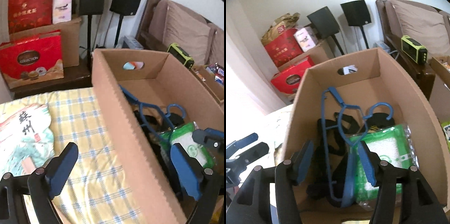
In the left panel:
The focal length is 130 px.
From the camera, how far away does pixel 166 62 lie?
36.9cm

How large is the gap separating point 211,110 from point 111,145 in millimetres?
256

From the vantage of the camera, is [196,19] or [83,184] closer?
[83,184]

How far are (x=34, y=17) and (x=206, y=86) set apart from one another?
104.0 centimetres

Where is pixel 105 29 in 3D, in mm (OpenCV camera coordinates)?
(-68, -654, 885)

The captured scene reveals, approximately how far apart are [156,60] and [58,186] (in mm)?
400

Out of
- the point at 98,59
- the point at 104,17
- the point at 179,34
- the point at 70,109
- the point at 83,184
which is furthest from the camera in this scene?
the point at 104,17

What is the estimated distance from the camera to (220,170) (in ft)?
0.73

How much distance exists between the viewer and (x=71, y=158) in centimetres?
9.7

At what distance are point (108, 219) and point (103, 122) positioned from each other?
0.21 m

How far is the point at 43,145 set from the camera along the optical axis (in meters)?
0.23

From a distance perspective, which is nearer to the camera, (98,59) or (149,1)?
(98,59)

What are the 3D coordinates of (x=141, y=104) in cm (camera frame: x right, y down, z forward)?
(7.3, -1.7, 31.2)

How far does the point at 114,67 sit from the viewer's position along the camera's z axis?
34.4 centimetres

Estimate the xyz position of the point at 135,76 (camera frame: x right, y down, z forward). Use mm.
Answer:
(73, -113, 397)

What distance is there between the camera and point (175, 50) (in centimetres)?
53.9

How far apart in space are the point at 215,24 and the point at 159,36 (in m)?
0.97

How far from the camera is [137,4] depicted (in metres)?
0.65

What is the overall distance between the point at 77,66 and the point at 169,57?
1.726 ft

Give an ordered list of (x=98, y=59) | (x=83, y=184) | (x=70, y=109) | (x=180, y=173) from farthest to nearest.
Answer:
(x=70, y=109)
(x=98, y=59)
(x=83, y=184)
(x=180, y=173)

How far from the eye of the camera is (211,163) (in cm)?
23.6

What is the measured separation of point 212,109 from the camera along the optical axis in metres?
0.25
